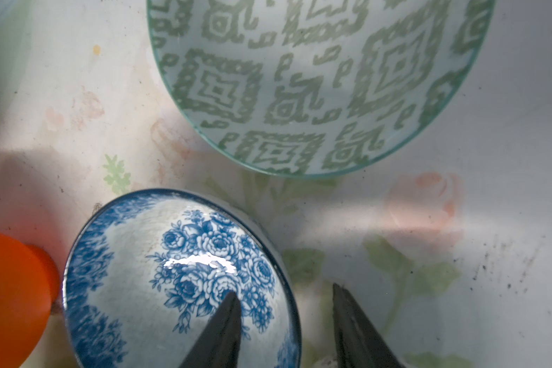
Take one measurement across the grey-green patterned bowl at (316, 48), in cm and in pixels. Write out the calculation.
Physical span: about 11.2 cm
Edge pixels: (157, 61), (473, 61)
Span in the image = 473 - 157 = 316 px
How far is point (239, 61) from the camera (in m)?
0.127
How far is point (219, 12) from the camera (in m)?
0.118
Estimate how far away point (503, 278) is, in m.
0.132
